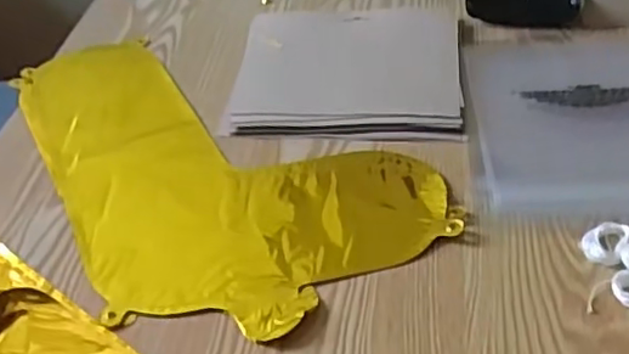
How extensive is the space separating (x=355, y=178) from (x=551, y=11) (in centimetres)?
31.2

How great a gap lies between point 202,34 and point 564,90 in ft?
1.201

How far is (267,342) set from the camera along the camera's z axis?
45.3 cm

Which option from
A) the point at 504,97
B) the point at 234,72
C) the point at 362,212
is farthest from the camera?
the point at 234,72

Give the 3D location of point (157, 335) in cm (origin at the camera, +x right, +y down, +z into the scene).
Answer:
(-10.0, 10.1, 46.8)

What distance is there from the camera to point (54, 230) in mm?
556

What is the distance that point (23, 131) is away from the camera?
0.659m

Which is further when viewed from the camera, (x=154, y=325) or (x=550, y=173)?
(x=550, y=173)

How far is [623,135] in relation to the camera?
0.578 metres

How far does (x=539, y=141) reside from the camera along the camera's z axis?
58.3 centimetres

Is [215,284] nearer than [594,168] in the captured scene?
Yes

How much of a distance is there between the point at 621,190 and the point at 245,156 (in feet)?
0.955

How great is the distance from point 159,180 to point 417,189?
0.674ft

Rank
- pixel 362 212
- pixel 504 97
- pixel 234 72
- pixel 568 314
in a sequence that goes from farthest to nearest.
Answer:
pixel 234 72 → pixel 504 97 → pixel 362 212 → pixel 568 314

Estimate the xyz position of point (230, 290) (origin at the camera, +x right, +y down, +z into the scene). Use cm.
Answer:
(-5.6, 7.5, 48.9)

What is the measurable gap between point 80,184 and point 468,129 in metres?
0.319

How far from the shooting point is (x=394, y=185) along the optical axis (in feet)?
1.802

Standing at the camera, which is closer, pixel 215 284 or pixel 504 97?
pixel 215 284

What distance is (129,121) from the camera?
0.663 meters

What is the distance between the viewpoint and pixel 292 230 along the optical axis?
0.527 metres

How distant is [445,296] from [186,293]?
0.171 meters

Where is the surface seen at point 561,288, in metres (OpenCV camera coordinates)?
(0.159, 0.072, 0.466)

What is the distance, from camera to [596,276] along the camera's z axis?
1.540 ft
